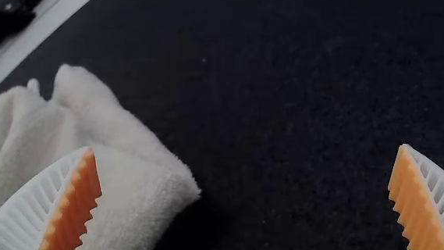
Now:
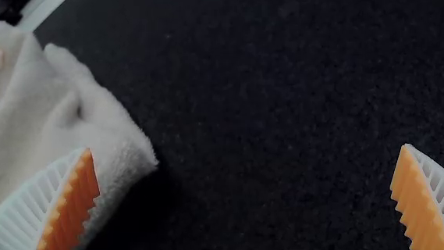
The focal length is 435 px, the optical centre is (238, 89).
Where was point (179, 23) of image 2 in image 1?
[216, 46]
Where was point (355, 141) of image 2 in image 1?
hidden
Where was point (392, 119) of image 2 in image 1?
hidden
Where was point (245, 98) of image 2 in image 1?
[292, 137]
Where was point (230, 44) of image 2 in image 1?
[274, 76]
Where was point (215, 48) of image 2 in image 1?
[257, 79]
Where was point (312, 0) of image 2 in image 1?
[358, 38]
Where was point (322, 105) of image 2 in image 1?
[372, 152]
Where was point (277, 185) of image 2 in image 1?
[328, 229]
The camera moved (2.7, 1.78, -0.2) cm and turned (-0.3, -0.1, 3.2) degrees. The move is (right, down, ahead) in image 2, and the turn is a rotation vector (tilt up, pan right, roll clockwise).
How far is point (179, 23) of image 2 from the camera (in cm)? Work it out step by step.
Same point in image 1: (216, 46)
Lens distortion: small
Without the rotation = (216, 46) rotated by (0.3, 0.1, -3.2) degrees = (214, 45)
Parallax in x = 214 − 179 = 35 px
Pixels from centre = 214 − 238 = -24 px
Depth = (focal length × move right − pixels from centre × move ahead) ÷ parallax = (435 × 2.7 − (-24) × (-0.2)) ÷ 35 = (1174.5 − 4.8) ÷ 35 = 1169.7 ÷ 35 = 33.4 cm
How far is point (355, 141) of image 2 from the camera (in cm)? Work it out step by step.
Same point in image 1: hidden, so can't triangulate
Estimated depth ≈ 17.9 cm
